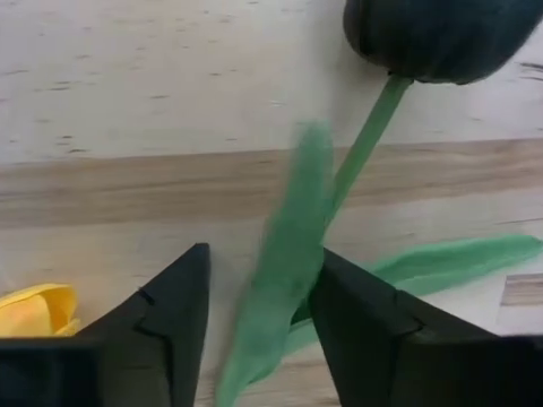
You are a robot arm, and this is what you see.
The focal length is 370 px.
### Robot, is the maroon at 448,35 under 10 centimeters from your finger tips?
yes

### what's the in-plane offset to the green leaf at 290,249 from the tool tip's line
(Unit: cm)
right 0.6 centimeters, up 0.7 centimeters

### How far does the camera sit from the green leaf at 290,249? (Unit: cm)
10.2 centimeters

